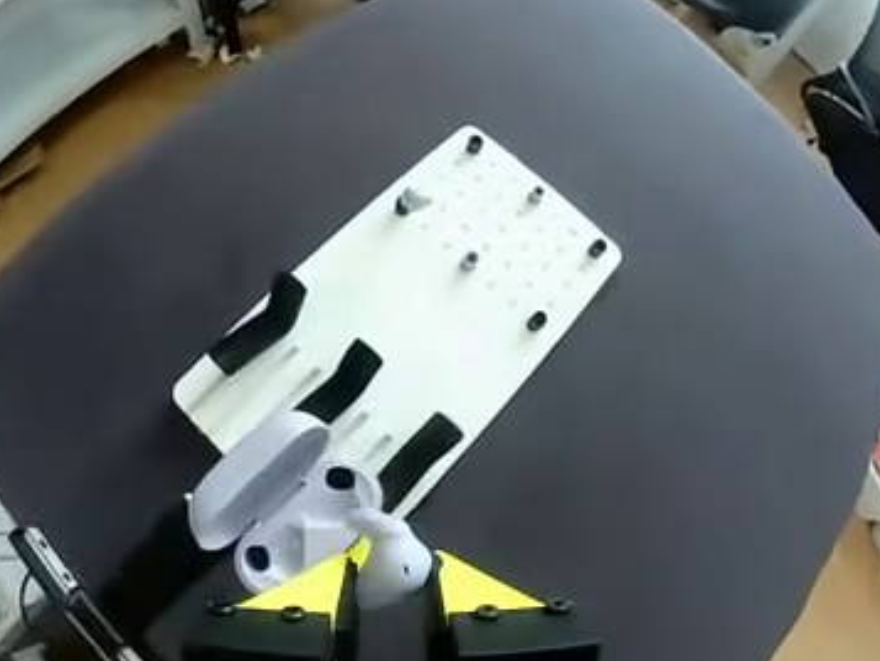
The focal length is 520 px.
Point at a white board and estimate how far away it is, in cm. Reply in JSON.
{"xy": [393, 284], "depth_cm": 34.0}
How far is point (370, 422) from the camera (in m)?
0.315
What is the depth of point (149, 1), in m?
1.103
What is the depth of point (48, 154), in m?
1.125
